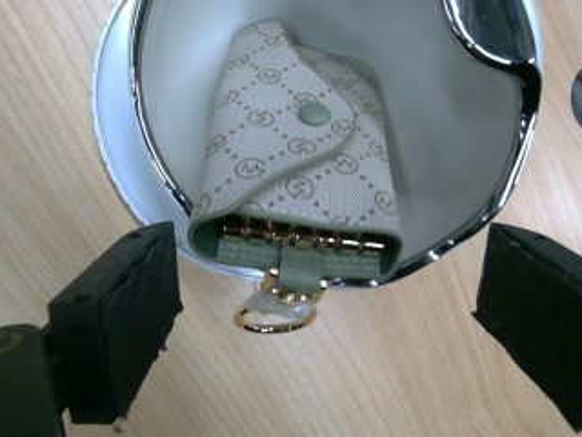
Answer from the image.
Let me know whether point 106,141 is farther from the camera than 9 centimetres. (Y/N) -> Y
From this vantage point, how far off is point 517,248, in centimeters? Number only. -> 8.4
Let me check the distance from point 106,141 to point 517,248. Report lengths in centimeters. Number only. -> 15.9
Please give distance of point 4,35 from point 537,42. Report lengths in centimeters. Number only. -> 20.1
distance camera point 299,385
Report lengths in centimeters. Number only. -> 21.4
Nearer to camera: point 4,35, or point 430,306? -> point 4,35
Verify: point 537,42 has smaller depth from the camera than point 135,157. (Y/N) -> Y
